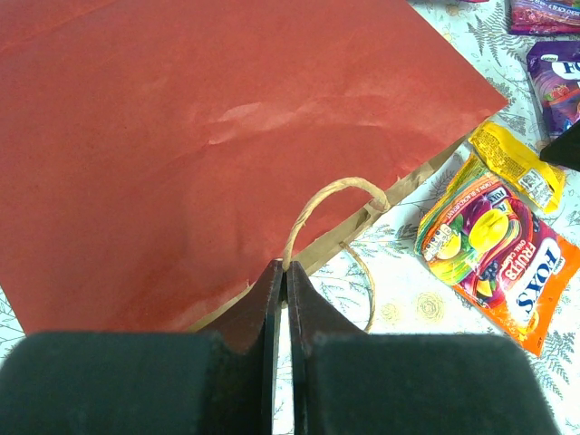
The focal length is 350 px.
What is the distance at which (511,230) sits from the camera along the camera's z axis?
35.6 centimetres

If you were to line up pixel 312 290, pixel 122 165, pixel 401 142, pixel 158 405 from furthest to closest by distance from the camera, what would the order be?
pixel 401 142, pixel 122 165, pixel 312 290, pixel 158 405

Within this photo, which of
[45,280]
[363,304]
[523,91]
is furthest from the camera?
[523,91]

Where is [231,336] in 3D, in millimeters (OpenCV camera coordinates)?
(-12, 23, 72)

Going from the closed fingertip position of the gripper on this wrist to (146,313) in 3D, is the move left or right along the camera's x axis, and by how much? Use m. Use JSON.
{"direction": "left", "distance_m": 0.067}

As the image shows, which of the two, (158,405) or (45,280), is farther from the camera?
(45,280)

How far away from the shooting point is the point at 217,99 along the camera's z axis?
21.2cm

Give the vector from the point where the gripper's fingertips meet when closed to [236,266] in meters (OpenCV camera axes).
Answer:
(-0.025, 0.004, 0.034)

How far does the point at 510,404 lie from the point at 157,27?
26.3 cm

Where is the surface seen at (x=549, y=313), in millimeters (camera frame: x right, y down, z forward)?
(270, 95, 364)

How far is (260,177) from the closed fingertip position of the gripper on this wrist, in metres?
0.070

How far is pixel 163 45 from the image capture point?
0.221 metres

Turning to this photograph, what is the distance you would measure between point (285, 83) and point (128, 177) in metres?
0.109

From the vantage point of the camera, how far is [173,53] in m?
0.219

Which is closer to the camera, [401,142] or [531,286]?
[401,142]

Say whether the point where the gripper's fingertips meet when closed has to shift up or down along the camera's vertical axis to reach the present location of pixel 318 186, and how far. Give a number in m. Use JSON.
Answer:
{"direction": "up", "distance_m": 0.040}

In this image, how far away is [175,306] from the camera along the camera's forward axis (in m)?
0.173

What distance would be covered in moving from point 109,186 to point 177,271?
0.061 m

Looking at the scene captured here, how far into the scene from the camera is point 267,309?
9.1 centimetres

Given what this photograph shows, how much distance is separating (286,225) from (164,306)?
0.075 meters

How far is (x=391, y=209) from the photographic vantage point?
0.369 metres

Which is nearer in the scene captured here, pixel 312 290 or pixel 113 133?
pixel 312 290

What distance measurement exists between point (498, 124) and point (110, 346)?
48.2cm

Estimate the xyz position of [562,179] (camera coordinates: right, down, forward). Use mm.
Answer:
(309, -49, 398)

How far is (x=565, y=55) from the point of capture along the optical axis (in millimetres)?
433

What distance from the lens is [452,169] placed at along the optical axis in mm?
394
